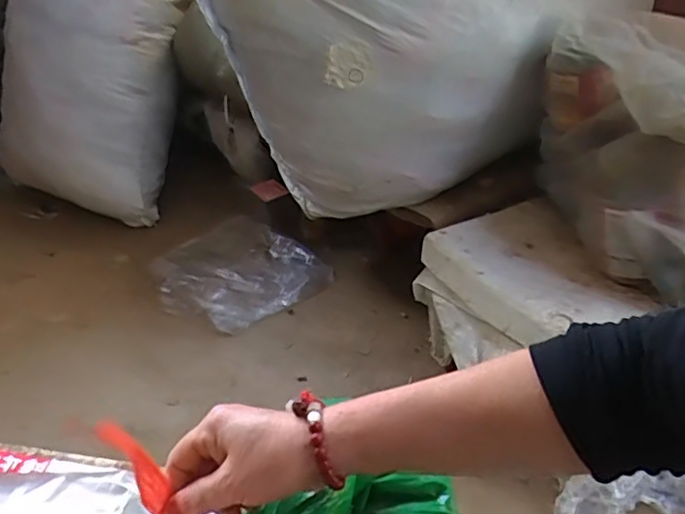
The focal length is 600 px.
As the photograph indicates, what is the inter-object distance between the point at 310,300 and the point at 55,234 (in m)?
0.855

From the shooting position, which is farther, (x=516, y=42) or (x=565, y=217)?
(x=565, y=217)

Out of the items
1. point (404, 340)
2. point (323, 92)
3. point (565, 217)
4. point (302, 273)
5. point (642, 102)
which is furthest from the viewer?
point (302, 273)

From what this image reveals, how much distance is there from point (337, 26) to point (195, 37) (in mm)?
870

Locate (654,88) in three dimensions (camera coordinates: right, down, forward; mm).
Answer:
(441, -238, 833)

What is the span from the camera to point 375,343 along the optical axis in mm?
1164

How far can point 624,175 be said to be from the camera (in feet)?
2.993

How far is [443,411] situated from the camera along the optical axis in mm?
355

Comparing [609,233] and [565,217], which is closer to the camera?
[609,233]

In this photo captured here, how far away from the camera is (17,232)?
173.6 centimetres

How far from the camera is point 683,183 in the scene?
2.656ft

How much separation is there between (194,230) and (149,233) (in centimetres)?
12.7

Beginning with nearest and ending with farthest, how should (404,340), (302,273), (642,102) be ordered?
(642,102) → (404,340) → (302,273)

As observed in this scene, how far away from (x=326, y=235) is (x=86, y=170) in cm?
68.7

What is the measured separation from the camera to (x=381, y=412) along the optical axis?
35.9cm

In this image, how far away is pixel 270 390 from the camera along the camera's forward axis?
110.6 centimetres

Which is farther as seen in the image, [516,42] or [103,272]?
[103,272]

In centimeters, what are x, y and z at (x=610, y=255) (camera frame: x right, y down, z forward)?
(39.1, -0.2, 87.3)

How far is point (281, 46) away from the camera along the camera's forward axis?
0.894 m

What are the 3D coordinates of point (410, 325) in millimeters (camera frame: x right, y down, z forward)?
(135, 136, 1207)

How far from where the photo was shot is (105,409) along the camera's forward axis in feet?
3.594

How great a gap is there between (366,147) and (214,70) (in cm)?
80.2

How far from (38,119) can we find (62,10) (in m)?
0.300
